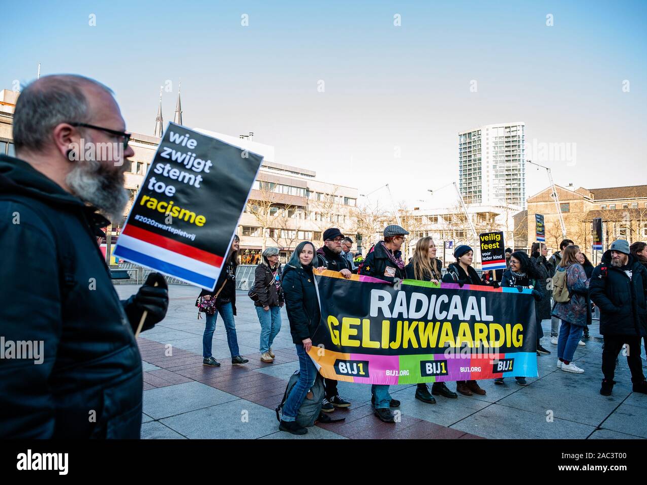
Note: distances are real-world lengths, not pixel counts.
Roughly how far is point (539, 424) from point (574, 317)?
3098 mm

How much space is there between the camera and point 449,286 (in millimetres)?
5636

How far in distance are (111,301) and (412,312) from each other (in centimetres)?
431

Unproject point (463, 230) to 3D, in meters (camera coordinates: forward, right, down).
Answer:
(56.40, 18.90, -1.65)

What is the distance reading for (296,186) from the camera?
67.2 meters

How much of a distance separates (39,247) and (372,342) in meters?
4.16

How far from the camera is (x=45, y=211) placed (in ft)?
4.27

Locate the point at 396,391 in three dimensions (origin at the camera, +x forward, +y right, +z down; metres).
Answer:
(5.84, 1.02, 2.09)

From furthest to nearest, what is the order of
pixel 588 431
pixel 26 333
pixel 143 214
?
pixel 588 431 > pixel 143 214 > pixel 26 333

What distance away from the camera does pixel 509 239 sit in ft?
181

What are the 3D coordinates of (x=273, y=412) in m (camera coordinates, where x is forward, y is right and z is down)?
(4.78, -0.58, 1.95)

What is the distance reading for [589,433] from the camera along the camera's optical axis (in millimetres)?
4383

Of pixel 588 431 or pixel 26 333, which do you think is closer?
pixel 26 333

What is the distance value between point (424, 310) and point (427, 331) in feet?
0.88

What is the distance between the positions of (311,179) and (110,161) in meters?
71.7

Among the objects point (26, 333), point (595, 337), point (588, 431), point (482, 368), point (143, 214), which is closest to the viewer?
point (26, 333)

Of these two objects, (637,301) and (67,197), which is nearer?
(67,197)

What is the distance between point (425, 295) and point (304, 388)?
6.68ft

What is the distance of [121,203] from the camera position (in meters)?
1.69

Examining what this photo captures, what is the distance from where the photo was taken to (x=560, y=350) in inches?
286

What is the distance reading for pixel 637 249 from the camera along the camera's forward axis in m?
7.28

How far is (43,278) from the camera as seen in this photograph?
47.7 inches

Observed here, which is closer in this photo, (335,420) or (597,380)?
(335,420)
